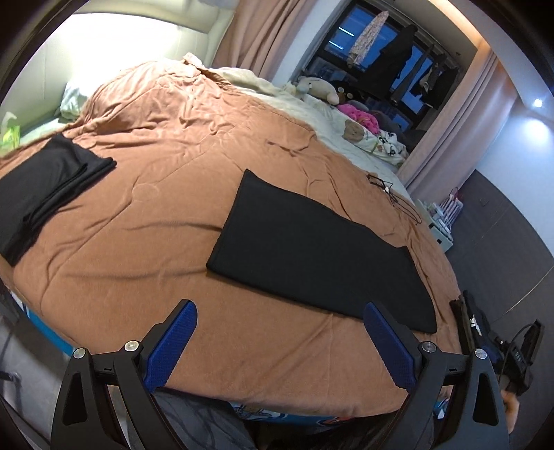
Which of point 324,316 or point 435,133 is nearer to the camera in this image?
point 324,316

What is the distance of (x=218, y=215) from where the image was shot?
365 millimetres

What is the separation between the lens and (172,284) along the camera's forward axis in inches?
9.36

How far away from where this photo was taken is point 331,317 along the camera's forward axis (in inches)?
12.67

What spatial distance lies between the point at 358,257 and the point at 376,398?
1.018 ft

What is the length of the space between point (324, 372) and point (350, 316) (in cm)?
12.2

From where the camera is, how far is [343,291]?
364 mm

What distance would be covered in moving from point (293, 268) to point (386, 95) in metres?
2.211

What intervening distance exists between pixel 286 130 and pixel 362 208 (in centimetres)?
48.1

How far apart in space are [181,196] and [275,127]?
0.656 metres

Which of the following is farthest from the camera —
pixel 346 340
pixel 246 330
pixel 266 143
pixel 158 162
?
pixel 266 143

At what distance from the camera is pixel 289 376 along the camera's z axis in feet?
0.726

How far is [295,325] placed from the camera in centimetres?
28.7

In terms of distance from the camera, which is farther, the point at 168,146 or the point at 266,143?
the point at 266,143

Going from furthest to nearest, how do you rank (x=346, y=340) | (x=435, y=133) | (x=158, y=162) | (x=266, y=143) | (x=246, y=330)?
(x=435, y=133)
(x=266, y=143)
(x=158, y=162)
(x=346, y=340)
(x=246, y=330)

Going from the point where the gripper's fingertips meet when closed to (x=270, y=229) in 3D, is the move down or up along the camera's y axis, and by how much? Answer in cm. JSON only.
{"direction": "up", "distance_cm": 5.2}

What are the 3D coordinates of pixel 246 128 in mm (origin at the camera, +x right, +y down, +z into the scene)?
(-113, -383, 663)

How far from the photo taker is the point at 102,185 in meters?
0.269

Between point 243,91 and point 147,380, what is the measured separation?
3.792 feet

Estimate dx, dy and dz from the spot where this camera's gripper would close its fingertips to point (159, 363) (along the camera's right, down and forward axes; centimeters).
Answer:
(-4.6, 1.4, -6.8)

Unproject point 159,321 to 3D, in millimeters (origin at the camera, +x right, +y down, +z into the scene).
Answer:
(-133, 93, 198)

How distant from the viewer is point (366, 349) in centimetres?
30.9

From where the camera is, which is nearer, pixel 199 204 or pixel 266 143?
pixel 199 204

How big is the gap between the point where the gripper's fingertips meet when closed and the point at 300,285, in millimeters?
205

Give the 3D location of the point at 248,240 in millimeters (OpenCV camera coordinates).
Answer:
(-48, 3, 342)

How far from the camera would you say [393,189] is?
1.163 m

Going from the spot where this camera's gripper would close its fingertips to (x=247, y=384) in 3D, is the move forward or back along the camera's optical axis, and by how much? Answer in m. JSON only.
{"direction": "forward", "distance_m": 0.064}
